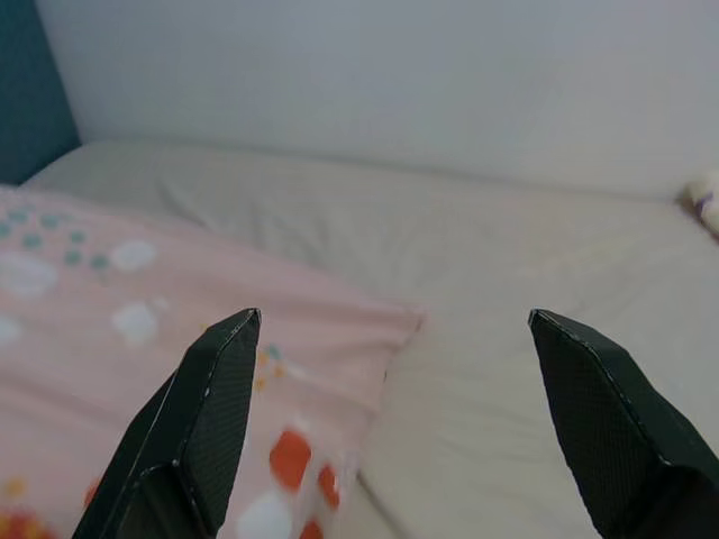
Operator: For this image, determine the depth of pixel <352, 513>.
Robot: 37.2cm
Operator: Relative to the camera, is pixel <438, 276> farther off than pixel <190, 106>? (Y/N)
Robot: N
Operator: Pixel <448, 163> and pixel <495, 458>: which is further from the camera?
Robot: pixel <448, 163>
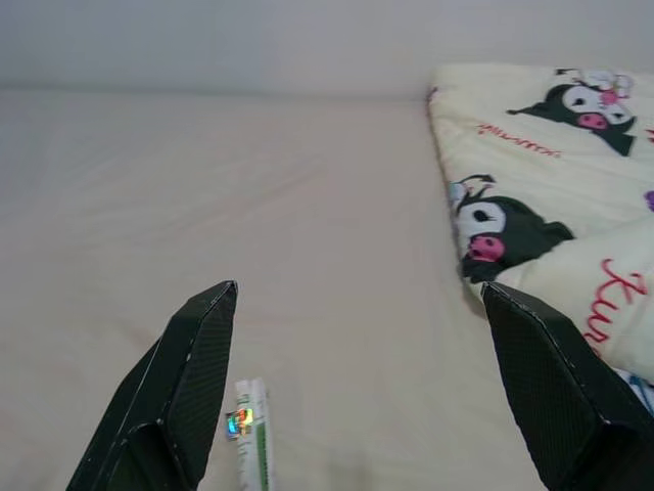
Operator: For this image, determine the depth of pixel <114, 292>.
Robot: 51.0cm
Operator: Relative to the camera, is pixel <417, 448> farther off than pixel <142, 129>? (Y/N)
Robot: N
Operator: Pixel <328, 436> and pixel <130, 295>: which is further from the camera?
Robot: pixel <130, 295>
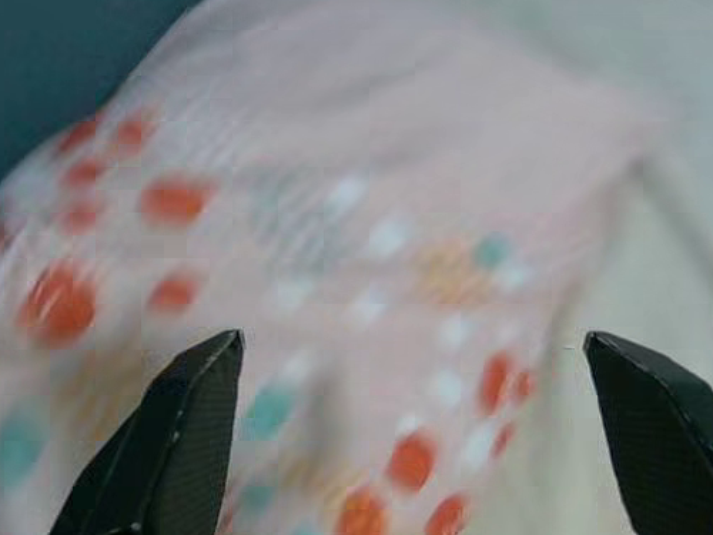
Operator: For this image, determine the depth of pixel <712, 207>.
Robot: 49.5cm
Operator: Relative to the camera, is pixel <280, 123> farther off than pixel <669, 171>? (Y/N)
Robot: N
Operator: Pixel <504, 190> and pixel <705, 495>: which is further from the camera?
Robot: pixel <504, 190>
